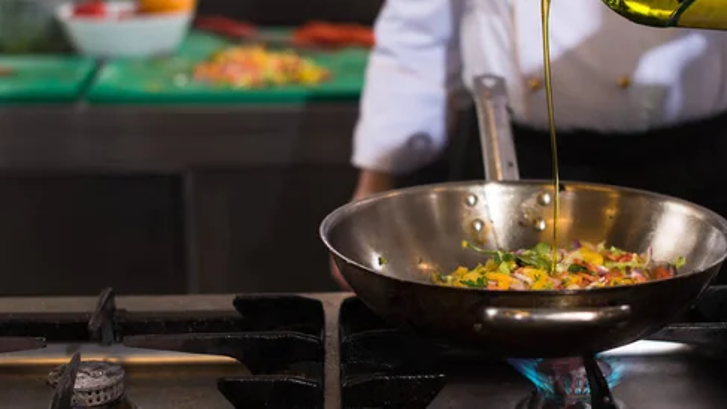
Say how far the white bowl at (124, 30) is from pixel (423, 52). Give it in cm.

78

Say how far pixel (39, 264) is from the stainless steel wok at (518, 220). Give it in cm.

122

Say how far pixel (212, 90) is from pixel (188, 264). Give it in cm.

25

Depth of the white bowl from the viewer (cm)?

268

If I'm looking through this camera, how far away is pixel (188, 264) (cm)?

254

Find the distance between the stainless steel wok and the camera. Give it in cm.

151

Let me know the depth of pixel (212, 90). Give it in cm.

250

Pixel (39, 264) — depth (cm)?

254

